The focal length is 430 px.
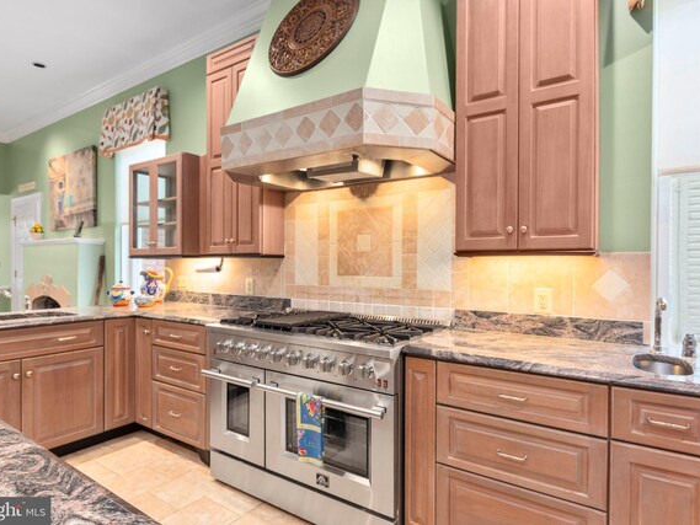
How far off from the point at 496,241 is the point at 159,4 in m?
3.04

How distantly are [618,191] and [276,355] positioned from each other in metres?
1.90

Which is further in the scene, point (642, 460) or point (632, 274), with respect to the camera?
point (632, 274)

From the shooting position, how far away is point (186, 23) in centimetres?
352

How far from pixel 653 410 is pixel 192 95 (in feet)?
13.2

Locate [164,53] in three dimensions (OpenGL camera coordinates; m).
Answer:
(-1.72, 1.93, -4.00)

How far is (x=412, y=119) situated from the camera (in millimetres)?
1996

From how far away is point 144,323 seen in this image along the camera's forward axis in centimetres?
323

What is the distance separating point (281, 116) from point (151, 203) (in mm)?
1822

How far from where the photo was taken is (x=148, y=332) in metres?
3.19

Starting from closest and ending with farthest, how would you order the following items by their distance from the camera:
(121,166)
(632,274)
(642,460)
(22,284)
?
1. (642,460)
2. (632,274)
3. (121,166)
4. (22,284)

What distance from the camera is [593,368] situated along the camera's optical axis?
1557 mm

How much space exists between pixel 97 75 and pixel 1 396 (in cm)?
336

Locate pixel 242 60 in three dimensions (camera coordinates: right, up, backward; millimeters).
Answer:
(-761, 1438, -3073)

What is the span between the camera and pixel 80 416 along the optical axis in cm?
303

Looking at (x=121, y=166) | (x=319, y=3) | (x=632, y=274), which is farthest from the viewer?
(x=121, y=166)

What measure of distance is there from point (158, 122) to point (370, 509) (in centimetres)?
371

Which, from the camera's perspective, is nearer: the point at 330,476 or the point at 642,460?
the point at 642,460

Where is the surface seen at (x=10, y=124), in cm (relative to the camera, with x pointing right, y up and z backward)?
(-467, 190, -601)

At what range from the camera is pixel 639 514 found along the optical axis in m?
1.44

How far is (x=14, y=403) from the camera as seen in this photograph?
8.93 feet

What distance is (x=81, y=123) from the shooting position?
16.9 feet

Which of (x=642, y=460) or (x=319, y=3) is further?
(x=319, y=3)
